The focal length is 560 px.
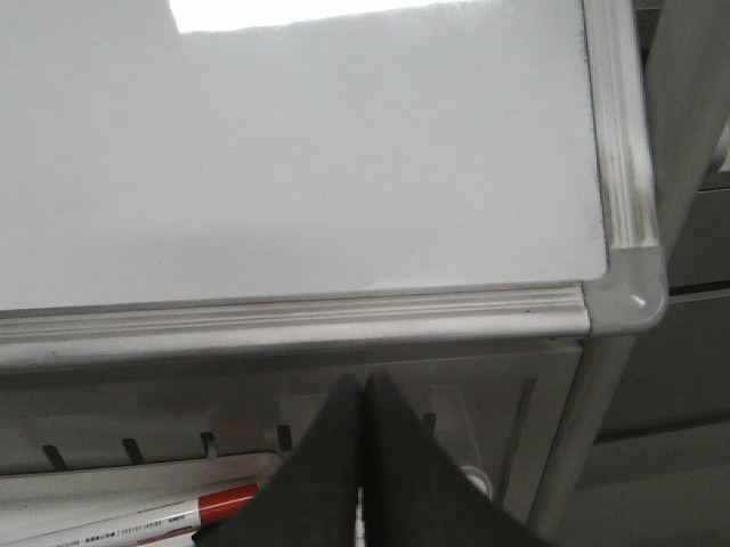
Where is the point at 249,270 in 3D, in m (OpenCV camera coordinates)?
(-0.042, 0.003, 0.193)

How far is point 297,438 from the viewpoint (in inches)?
11.94

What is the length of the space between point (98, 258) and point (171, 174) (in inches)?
1.46

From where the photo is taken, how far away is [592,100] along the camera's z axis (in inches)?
8.07

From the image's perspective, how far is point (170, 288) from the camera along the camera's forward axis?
7.51 inches

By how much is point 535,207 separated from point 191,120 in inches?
4.94

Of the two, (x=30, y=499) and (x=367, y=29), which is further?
(x=30, y=499)

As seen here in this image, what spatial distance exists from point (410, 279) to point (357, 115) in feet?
0.20

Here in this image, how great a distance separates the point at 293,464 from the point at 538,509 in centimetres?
30.8

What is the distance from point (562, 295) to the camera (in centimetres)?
19.5

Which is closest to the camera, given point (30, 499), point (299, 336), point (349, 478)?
point (349, 478)

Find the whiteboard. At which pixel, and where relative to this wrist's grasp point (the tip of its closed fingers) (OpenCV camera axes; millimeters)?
(298, 160), offset (-26, -68, 80)

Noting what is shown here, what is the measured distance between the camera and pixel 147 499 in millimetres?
298

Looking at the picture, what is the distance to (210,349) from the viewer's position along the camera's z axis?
0.19 meters

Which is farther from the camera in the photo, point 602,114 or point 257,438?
point 257,438

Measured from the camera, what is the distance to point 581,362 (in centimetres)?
25.8

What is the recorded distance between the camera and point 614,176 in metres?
0.20

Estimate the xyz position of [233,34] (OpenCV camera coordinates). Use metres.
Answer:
(-0.048, -0.080, 0.199)
